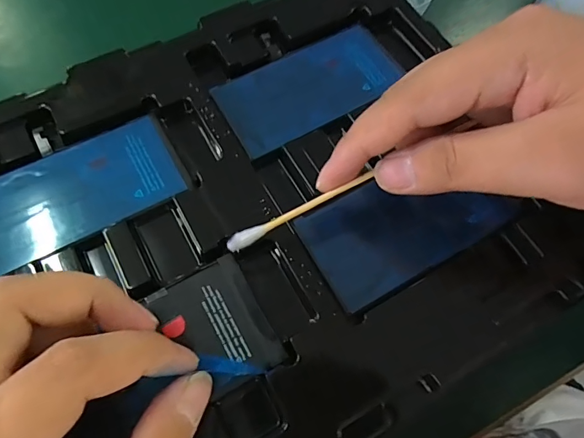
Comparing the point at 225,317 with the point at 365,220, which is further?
the point at 365,220

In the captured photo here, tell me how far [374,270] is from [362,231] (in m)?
0.019

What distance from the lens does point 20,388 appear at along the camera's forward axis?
108mm

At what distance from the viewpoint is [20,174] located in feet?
0.642

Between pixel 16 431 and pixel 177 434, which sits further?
pixel 177 434

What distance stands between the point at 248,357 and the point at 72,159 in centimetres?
12.5

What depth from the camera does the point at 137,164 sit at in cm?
20.1

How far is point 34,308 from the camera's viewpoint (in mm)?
129

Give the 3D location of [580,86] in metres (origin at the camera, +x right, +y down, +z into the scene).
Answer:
(0.084, -0.038, 0.125)

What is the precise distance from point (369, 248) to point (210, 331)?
78 mm

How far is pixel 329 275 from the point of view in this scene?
0.612 feet

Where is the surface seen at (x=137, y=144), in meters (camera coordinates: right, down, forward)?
(-0.076, -0.036, 0.205)

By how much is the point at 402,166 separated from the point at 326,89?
0.079 m

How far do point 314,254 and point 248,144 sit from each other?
6.4cm

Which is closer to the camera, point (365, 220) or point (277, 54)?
point (365, 220)

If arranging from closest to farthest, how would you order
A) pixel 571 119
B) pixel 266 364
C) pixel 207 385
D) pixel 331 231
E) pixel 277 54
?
1. pixel 571 119
2. pixel 207 385
3. pixel 266 364
4. pixel 331 231
5. pixel 277 54

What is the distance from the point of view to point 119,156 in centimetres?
20.2

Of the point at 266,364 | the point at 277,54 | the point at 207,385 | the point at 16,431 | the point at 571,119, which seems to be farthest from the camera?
the point at 277,54

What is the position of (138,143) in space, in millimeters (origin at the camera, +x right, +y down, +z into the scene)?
(-75, -37, 205)

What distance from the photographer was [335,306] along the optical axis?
0.182 meters

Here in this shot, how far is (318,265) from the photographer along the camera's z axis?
188 mm

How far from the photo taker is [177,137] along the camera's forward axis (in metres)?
0.215

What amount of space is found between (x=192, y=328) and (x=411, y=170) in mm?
106
